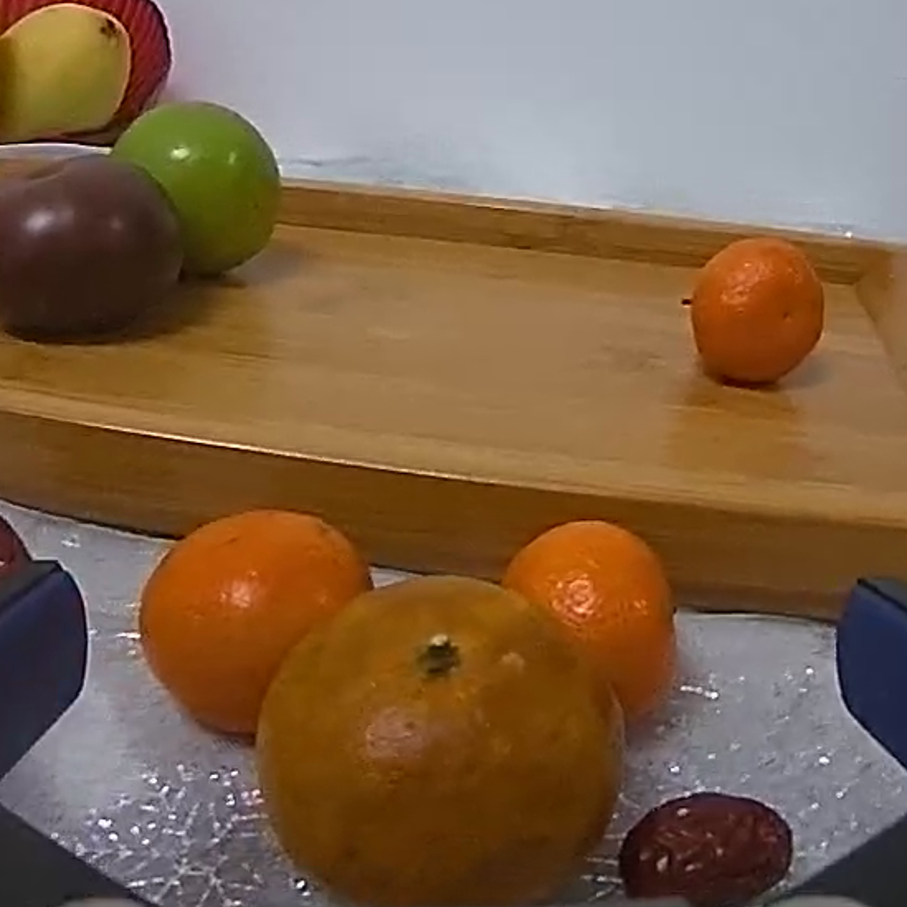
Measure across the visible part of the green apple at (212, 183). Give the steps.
Physical span ~ 5.9 cm
Edges: (161, 106), (257, 252)
Apparent span = sqrt((257 - 161)**2 + (252 - 106)**2) = 175 px
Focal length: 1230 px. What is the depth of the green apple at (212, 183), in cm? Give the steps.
Distance = focal length * physical span / apparent span = 1230 * 5.9 / 175 = 41.5 cm
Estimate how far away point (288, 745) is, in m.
0.160
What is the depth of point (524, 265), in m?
0.456
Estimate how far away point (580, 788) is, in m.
0.155
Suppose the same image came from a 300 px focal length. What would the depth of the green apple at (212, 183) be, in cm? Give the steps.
Distance = focal length * physical span / apparent span = 300 * 5.9 / 175 = 10.1 cm
